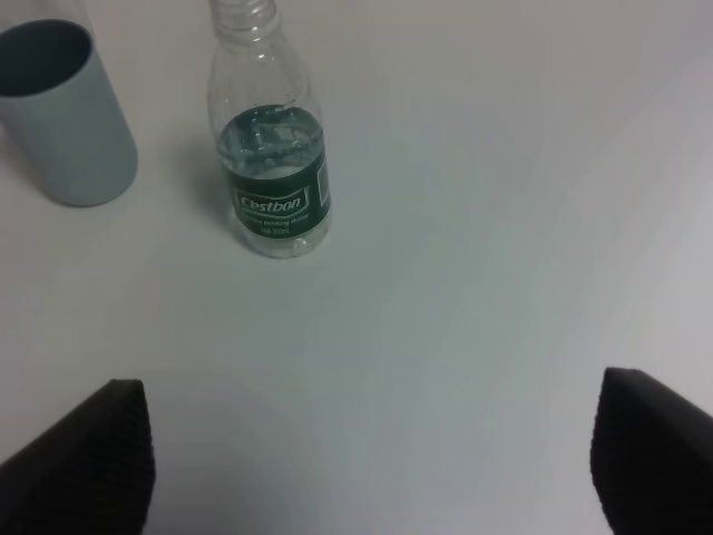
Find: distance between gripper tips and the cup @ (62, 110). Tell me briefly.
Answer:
The cup @ (62, 110) sits 0.336 m from the gripper's fingertips.
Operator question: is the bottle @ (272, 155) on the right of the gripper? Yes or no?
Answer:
No.
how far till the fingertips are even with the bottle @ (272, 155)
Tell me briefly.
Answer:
Looking down the gripper's axis, the fingertips are behind the bottle @ (272, 155) by 0.249 m.
